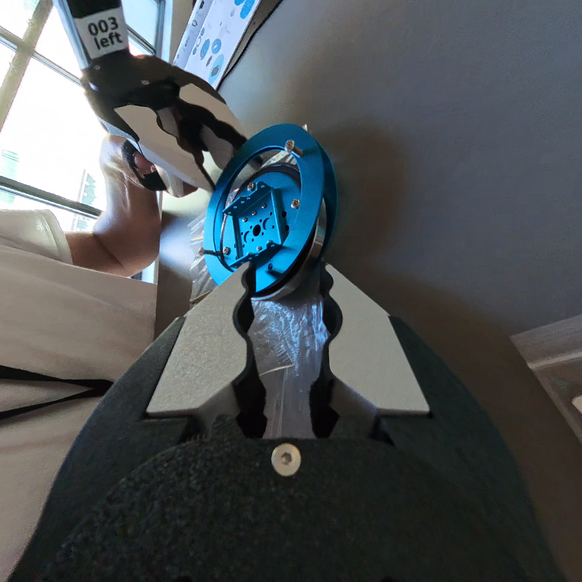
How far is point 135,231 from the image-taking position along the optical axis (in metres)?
0.38

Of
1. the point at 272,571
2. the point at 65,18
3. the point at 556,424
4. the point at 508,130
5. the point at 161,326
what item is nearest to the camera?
the point at 272,571

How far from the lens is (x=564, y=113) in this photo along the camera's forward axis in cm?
9.3

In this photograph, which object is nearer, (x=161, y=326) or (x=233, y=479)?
(x=233, y=479)

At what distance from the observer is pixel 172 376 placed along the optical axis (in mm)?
71

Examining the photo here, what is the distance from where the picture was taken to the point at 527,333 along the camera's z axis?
88mm

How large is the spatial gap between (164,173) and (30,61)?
113.34 inches

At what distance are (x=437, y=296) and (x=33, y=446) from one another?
13.56 inches

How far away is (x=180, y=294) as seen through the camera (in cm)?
29.5

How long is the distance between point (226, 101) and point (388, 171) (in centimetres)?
27.5

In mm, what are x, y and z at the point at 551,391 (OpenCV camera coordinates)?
(87, 34, 82)

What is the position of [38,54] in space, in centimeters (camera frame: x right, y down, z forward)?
(-189.8, -177.5, 183.2)

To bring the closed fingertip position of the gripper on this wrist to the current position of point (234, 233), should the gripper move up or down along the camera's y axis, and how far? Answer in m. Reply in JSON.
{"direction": "up", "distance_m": 0.027}

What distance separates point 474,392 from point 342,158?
5.87 inches

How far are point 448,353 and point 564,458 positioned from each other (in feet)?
0.14

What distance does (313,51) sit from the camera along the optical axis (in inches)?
8.05

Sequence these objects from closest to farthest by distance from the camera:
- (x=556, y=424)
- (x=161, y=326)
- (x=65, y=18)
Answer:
1. (x=556, y=424)
2. (x=65, y=18)
3. (x=161, y=326)

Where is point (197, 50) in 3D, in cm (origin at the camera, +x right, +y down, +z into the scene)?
(-15.8, -40.6, 41.2)

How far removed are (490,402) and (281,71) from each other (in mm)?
301

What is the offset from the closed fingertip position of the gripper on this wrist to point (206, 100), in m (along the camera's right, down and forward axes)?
(-0.073, -0.153, 0.063)

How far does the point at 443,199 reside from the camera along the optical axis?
0.380ft

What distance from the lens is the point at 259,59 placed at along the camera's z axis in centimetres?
26.8

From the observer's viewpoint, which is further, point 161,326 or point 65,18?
point 161,326

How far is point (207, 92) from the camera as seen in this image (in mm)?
220

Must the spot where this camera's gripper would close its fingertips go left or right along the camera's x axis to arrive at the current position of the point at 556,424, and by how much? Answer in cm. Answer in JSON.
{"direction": "right", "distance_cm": 8.7}

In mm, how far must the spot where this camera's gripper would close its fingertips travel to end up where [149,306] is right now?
268

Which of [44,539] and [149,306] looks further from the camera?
[149,306]
